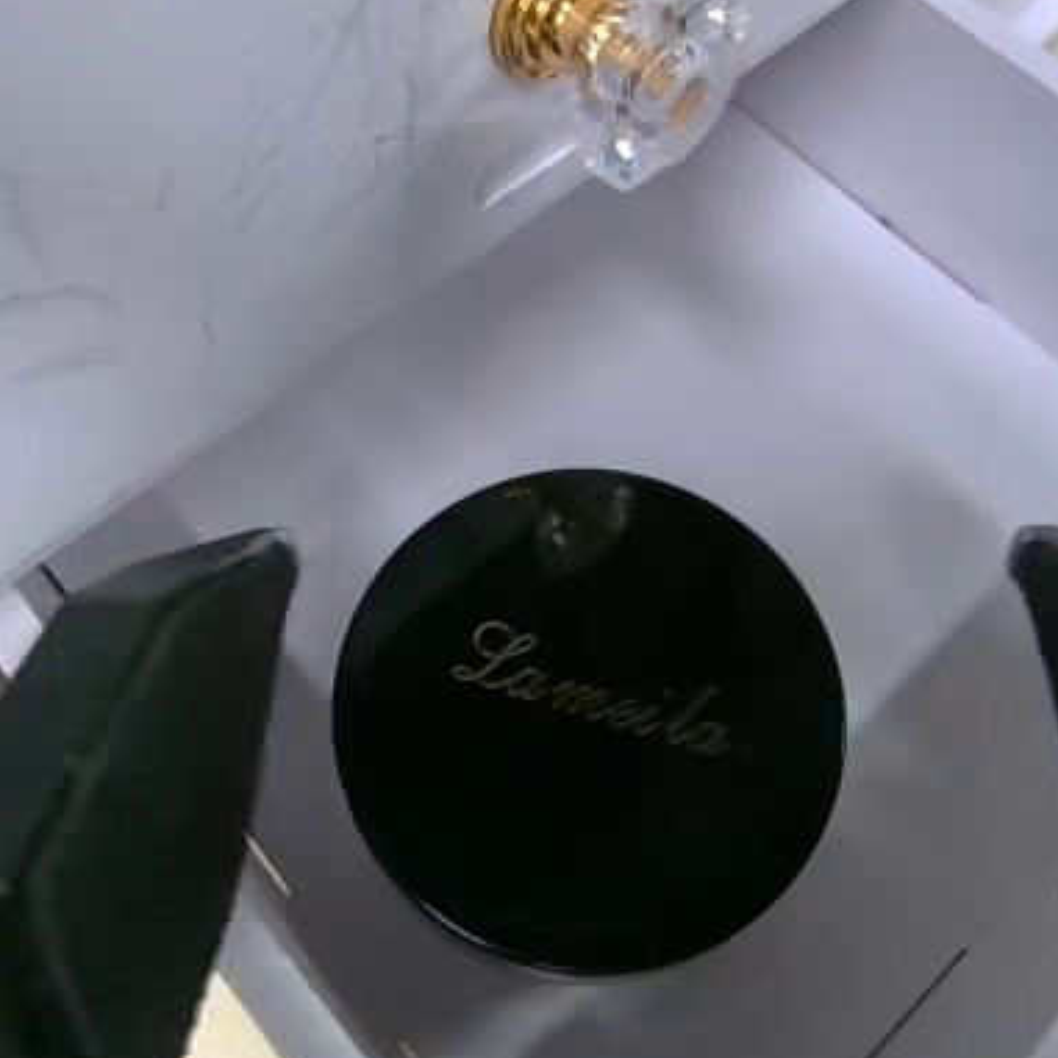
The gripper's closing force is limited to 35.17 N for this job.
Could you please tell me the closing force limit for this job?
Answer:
35.17 N
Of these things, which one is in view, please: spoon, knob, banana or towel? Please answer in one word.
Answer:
Knob
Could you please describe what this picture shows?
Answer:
A round black case with cursive lettering lies in a pale drawer that has a clear, faceted knob with a gold base, and dark gripper jaws are on either side.
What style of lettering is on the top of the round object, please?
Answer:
Cursive script
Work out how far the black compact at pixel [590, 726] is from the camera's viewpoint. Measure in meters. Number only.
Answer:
0.104
